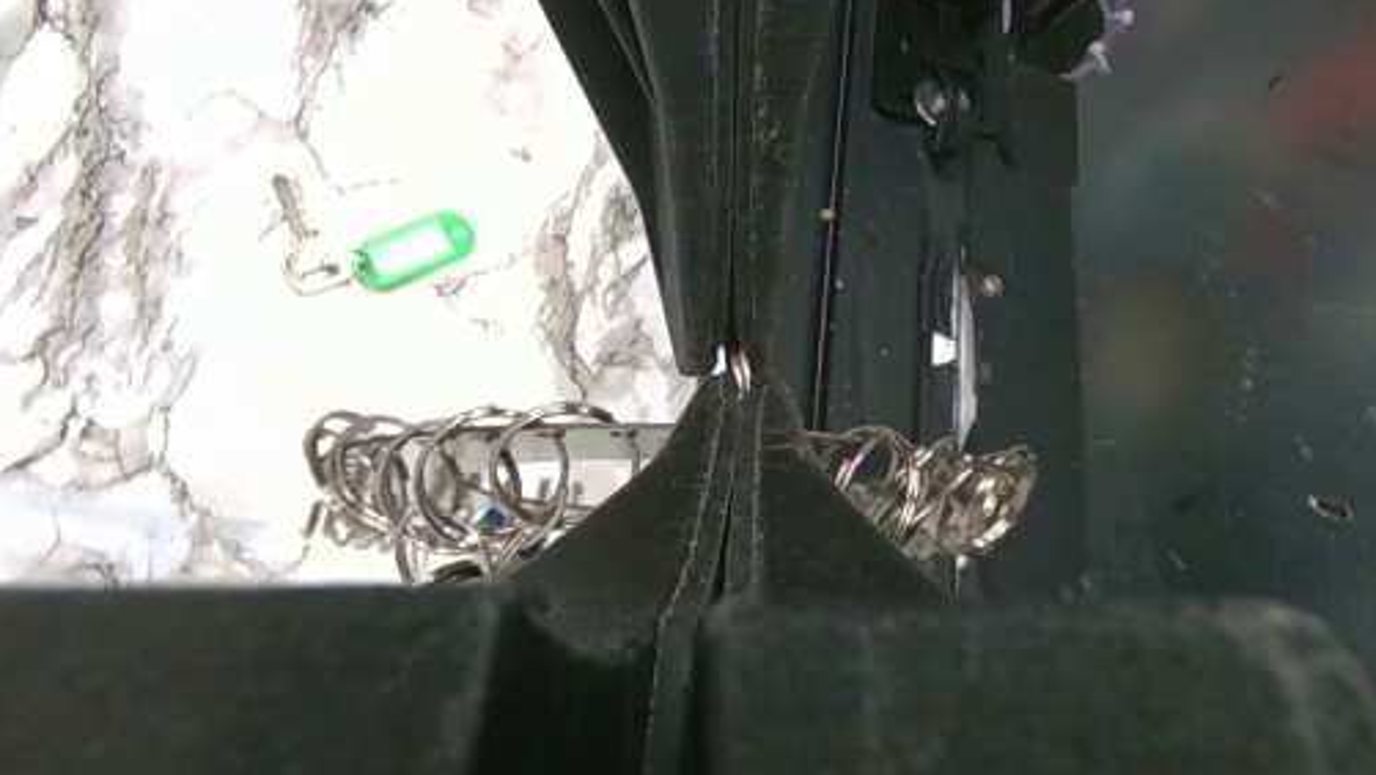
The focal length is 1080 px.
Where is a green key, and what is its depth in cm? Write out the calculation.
Position in the image: (391, 259)
Edges: (355, 274), (470, 228)
Size in the image = √((470 - 355)² + (274 - 228)²) = 124 px
Physical size ≈ 4.8 cm
Distance = focal length · physical size / size in the image = 1080 · 4.8 / 124 = 41.8 cm
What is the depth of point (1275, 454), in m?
0.52
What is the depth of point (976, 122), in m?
0.54
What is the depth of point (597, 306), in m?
0.45
